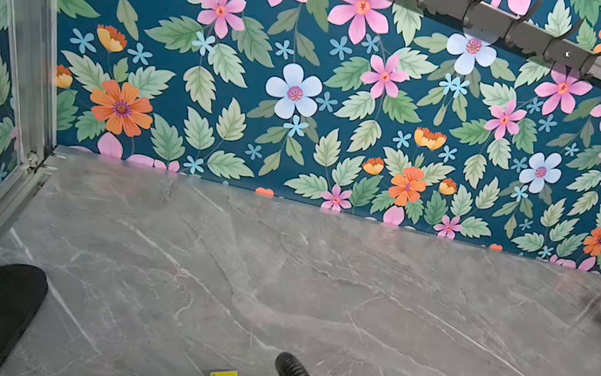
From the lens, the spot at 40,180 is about 67.6 cm away.
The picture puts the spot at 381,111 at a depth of 70.5 cm.
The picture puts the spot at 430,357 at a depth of 59.3 cm.
